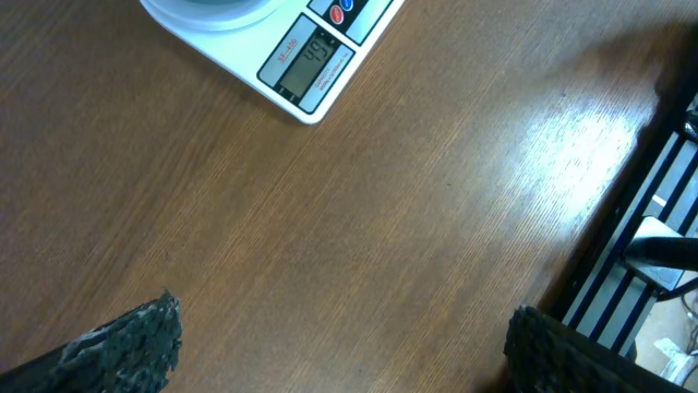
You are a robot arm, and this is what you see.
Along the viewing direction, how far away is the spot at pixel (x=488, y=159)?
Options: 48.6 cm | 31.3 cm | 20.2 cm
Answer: 31.3 cm
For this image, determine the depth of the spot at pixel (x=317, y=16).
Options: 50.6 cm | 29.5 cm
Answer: 29.5 cm
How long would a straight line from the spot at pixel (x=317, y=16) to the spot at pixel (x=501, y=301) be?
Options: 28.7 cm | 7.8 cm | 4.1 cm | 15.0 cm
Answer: 28.7 cm
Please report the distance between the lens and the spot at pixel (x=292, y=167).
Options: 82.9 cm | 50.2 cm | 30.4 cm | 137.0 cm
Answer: 30.4 cm
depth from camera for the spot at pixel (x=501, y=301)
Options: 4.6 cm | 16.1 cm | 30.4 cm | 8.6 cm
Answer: 30.4 cm
